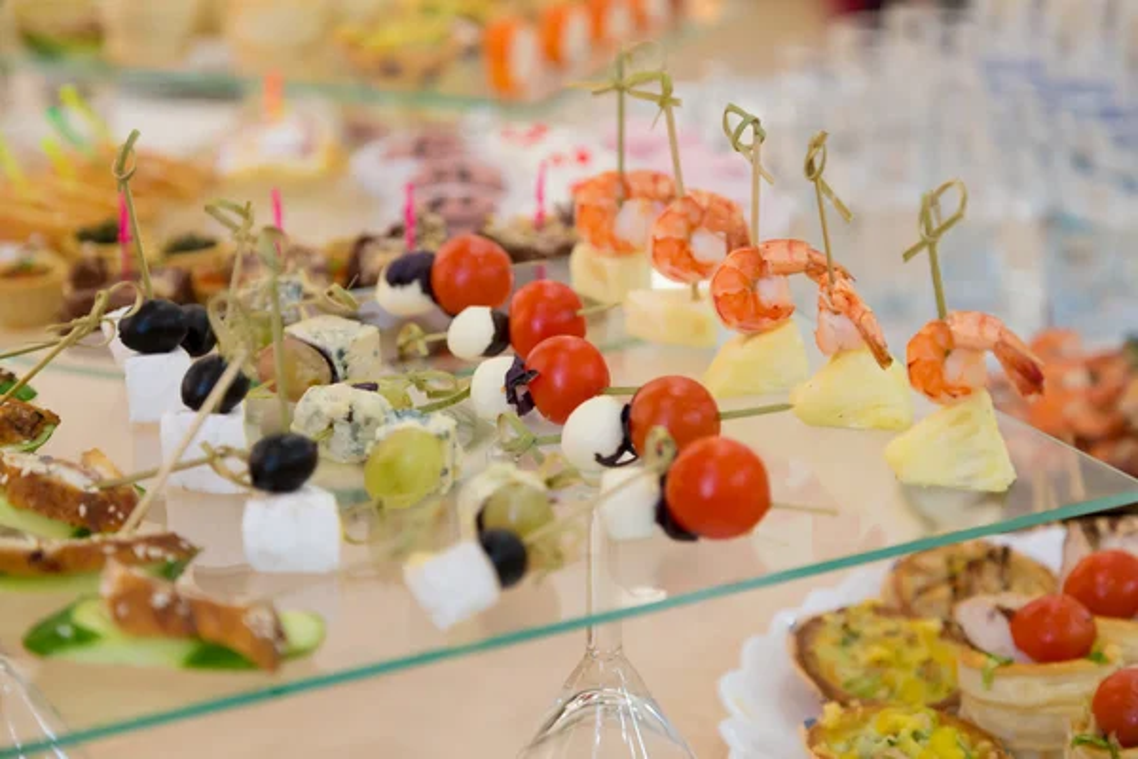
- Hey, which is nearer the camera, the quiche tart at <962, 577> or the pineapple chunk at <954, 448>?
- Comparing the quiche tart at <962, 577> with the pineapple chunk at <954, 448>, the nearer to the camera is the pineapple chunk.
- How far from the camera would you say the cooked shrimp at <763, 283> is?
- Along the camera's viewing axis, the cooked shrimp at <763, 283> is 686 millimeters out.
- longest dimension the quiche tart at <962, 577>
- A ruler laid along the quiche tart at <962, 577> would read about 59 millimeters.
